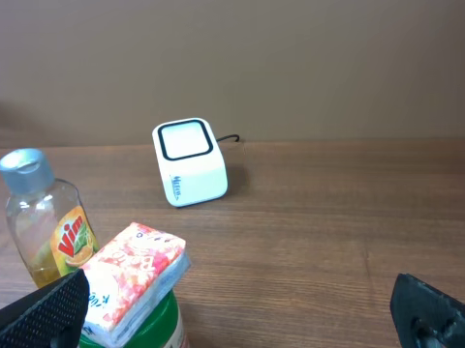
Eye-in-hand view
Input: does the gripper need to shift right to line up with the green tub seen at (164, 319)
Yes or no?
Output: no
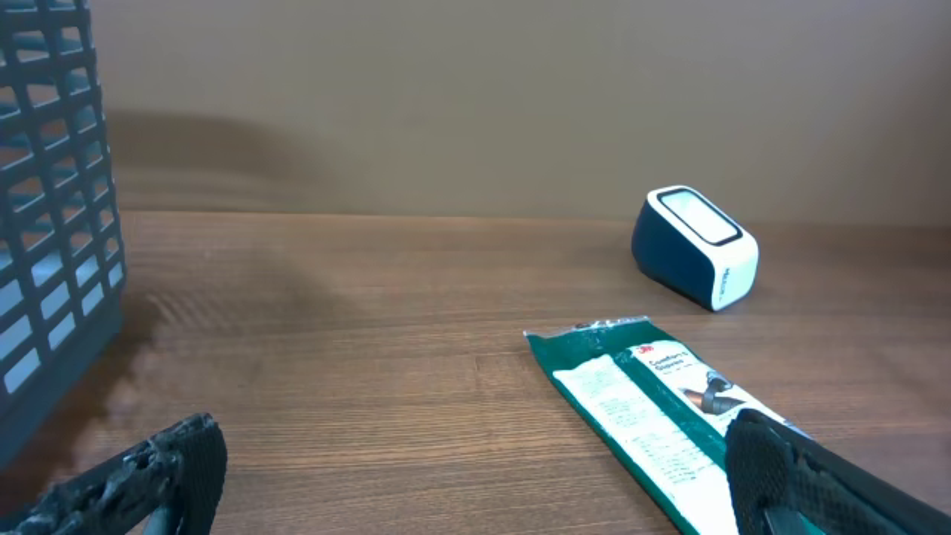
Input: does the gripper need to shift right to line up with the scanner seen at (696, 244)
Yes or no?
Output: yes
